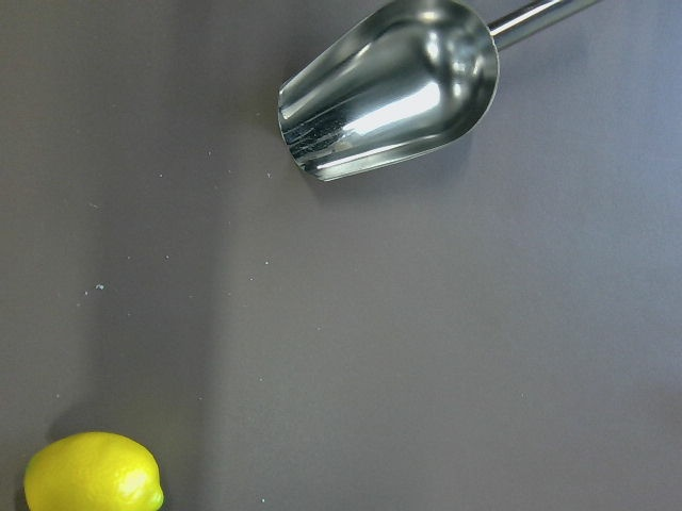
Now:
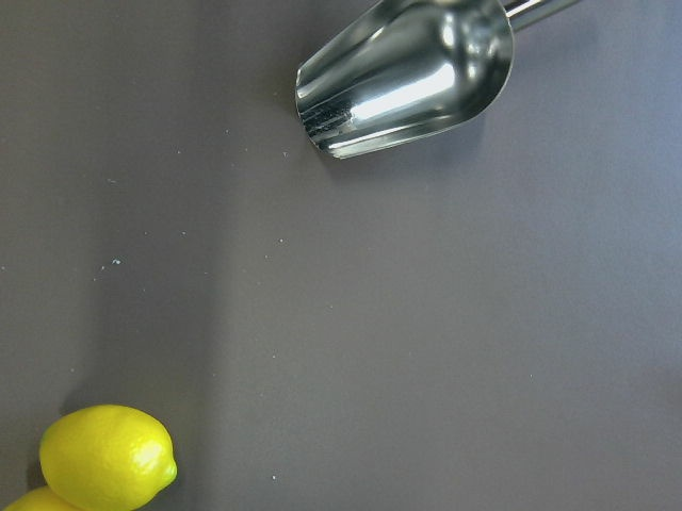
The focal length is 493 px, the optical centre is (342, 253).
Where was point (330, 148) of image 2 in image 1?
[315, 169]
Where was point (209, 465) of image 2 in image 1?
[197, 490]
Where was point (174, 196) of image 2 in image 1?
[156, 219]
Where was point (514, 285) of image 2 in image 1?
[504, 304]
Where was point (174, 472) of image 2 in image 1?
[160, 500]
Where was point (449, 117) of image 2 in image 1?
[434, 137]
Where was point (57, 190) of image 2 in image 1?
[37, 215]
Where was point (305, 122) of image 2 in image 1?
[289, 143]
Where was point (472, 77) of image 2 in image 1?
[458, 95]
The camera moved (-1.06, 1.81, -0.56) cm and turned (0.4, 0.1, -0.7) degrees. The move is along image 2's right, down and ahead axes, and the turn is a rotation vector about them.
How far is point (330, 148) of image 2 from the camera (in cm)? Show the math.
Same point in image 1: (315, 169)
Lens distortion: small
With the camera's turn undone = (315, 169) rotated by (-0.4, -0.1, 0.7) degrees = (315, 172)
Disparity in y = 172 − 148 = 24 px
Pixels from centre = 172 − 253 = -81 px
Depth = (focal length × move down − pixels from centre × move ahead) ÷ disparity = (493 × 1.81 − (-81) × (-0.56)) ÷ 24 = (892.33 − 45.36) ÷ 24 = 846.97 ÷ 24 = 35.3 cm
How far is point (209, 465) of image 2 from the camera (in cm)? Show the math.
Same point in image 1: (197, 490)
Lens distortion: small
With the camera's turn undone = (197, 490) rotated by (-0.4, -0.1, 0.7) degrees = (193, 493)
Disparity in y = 493 − 465 = 28 px
Pixels from centre = 493 − 253 = 240 px
Depth = (focal length × move down − pixels from centre × move ahead) ÷ disparity = (493 × 1.81 − 240 × (-0.56)) ÷ 28 = (892.33 − (-134.4)) ÷ 28 = 1026.73 ÷ 28 = 36.7 cm
